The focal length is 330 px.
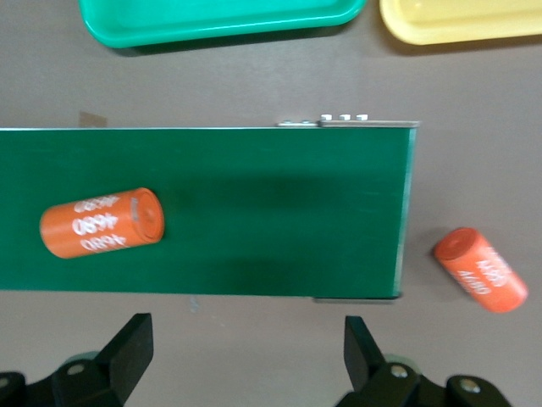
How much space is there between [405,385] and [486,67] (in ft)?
1.049

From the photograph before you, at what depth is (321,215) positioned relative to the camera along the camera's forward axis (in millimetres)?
280

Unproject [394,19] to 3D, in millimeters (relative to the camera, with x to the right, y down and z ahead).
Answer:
(102, -156, 274)

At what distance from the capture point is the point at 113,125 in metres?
0.338

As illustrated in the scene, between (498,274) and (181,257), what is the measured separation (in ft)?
0.989

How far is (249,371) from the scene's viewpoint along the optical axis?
0.405 metres

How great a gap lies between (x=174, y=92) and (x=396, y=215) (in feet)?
0.794

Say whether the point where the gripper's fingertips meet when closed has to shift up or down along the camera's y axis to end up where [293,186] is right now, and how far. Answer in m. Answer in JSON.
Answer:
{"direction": "up", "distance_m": 0.075}

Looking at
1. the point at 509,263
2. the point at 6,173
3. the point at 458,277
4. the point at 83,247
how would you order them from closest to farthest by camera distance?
1. the point at 83,247
2. the point at 6,173
3. the point at 458,277
4. the point at 509,263

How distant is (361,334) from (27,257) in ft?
1.032

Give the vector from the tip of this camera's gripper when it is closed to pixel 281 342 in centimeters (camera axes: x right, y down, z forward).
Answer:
(2.1, 10.6, 22.9)

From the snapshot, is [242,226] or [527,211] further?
[527,211]

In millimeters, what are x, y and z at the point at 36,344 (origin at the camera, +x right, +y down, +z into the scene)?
(-298, 176, 410)

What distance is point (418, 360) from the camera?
1.281 ft

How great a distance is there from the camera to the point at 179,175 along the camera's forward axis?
27.6cm

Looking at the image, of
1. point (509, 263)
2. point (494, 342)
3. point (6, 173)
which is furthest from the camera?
point (494, 342)

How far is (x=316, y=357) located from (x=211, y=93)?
32.4cm

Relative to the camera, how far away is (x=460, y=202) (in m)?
0.340

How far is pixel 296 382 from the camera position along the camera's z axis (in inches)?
15.99

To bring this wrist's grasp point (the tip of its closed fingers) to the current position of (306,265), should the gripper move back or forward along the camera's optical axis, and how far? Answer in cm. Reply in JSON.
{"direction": "forward", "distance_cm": 12.8}

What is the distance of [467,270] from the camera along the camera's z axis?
1.038 feet

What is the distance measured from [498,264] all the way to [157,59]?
38.7 cm

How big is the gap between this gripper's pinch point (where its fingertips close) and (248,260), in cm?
12.9

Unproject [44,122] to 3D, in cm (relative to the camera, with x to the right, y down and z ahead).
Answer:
(-24.0, -8.6, 34.0)

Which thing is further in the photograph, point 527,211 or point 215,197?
point 527,211

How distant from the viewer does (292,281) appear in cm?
29.5

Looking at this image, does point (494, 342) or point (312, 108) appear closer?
point (312, 108)
